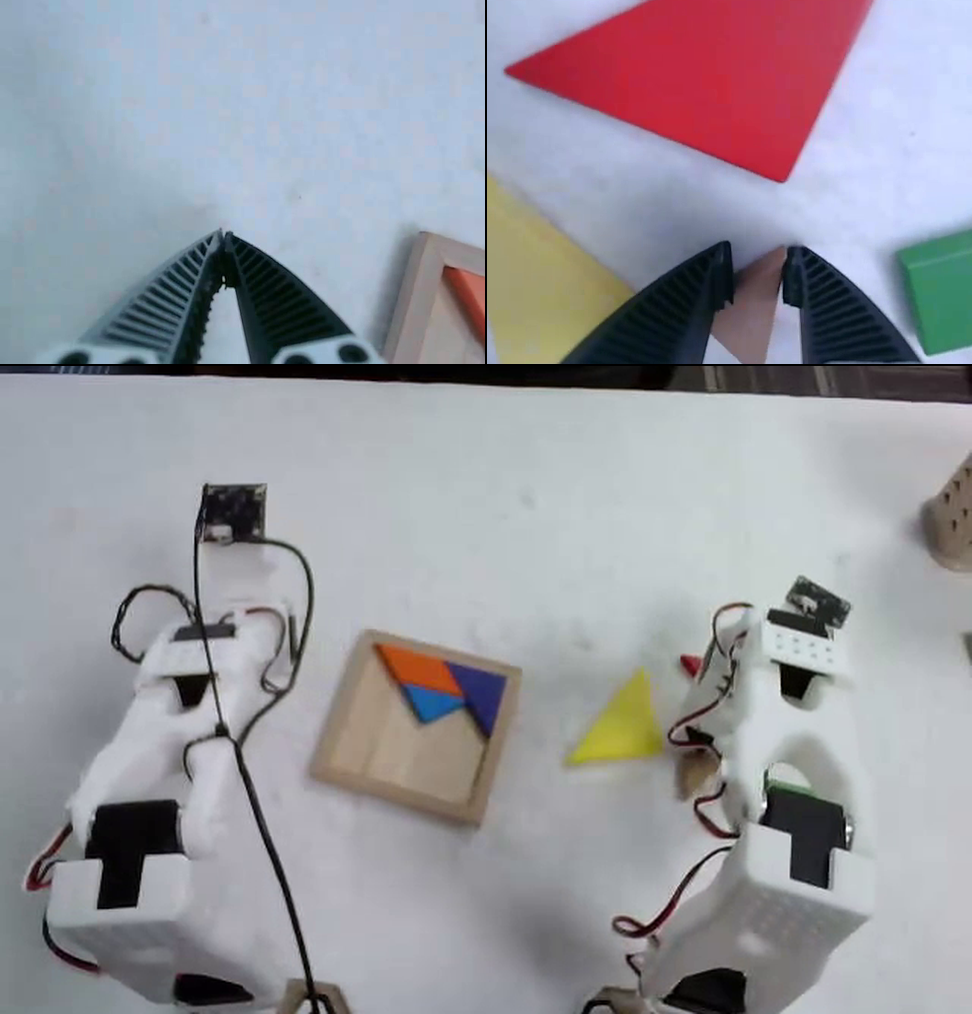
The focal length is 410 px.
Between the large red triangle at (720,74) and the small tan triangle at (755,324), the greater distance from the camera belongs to the small tan triangle.
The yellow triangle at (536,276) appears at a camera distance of 124 mm.
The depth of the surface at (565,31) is 91 mm.
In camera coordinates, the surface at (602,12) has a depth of 88 mm.
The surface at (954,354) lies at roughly 126 mm from the camera.
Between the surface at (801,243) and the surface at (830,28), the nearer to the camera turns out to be the surface at (830,28).
